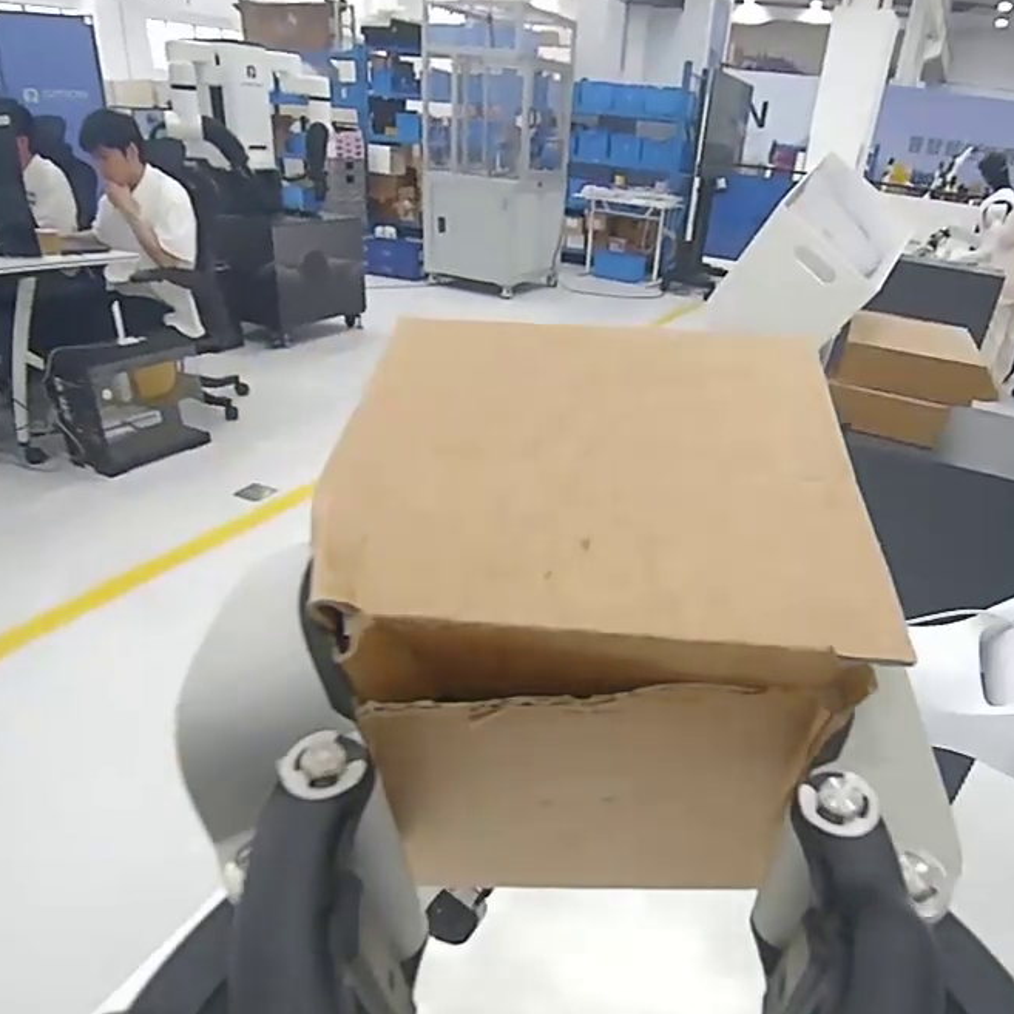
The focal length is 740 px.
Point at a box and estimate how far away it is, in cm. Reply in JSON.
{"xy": [604, 588], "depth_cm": 10.2}
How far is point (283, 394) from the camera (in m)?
3.789
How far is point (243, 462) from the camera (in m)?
3.033
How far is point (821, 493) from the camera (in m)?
0.117
